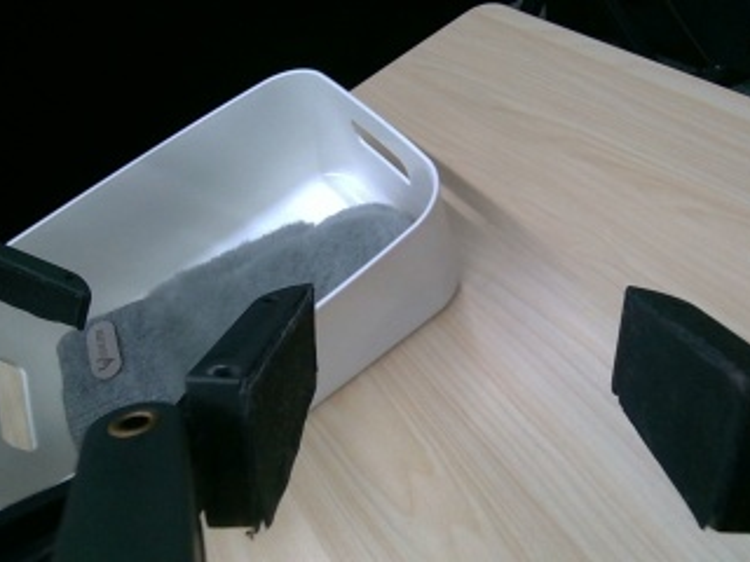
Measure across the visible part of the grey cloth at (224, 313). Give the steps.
Real size ≈ 22.1 cm
Endpoints: (64, 395), (410, 218)
Apparent size = sqrt((410 - 64)^2 + (395 - 218)^2) = 389 px
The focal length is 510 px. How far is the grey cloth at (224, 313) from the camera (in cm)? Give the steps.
Distance from the camera = focal length * real size / apparent size = 510 * 22.1 / 389 = 29.0 cm
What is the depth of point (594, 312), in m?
0.31
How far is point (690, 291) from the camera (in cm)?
29.9
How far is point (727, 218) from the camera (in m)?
0.32
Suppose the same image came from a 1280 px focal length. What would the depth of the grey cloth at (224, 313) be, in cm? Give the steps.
Distance from the camera = focal length * real size / apparent size = 1280 * 22.1 / 389 = 72.7 cm
